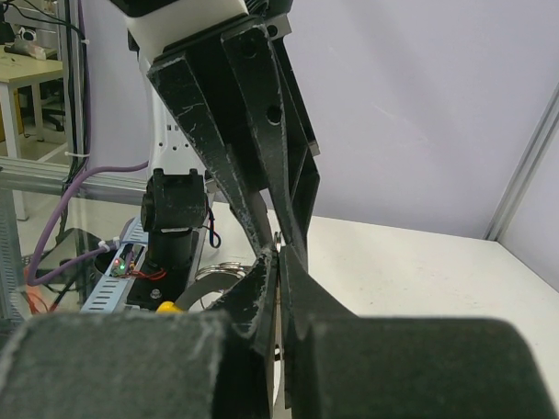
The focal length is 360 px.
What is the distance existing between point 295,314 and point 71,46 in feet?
2.570

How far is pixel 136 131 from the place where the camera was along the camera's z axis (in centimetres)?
76.6

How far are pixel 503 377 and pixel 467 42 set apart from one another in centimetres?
86.4

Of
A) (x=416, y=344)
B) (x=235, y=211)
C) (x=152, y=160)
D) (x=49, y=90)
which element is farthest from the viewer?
(x=49, y=90)

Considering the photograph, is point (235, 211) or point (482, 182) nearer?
point (235, 211)

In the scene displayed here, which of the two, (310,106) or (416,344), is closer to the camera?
(416,344)

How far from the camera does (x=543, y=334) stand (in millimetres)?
566

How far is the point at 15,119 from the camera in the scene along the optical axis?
179.0 centimetres

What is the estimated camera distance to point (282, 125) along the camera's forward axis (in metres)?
0.177

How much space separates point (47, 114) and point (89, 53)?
3060 millimetres

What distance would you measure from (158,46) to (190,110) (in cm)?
3.4

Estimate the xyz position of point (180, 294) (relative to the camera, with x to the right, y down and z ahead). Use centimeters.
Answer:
(-13.3, 11.4, 48.1)

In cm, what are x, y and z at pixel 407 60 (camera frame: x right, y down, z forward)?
(26.6, -30.9, 73.5)

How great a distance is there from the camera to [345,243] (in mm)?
722

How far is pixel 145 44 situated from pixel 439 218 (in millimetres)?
873

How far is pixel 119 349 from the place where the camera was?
32 millimetres

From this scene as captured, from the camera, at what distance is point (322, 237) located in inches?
28.48

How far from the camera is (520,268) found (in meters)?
0.766

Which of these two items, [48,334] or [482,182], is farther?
[482,182]

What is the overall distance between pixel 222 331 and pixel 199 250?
1.887 ft

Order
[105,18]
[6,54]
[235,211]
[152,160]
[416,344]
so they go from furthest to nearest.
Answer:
[6,54] → [105,18] → [152,160] → [235,211] → [416,344]

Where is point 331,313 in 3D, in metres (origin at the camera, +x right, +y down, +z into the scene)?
(0.012, 0.023, 0.079)

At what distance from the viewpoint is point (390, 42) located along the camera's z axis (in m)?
0.718
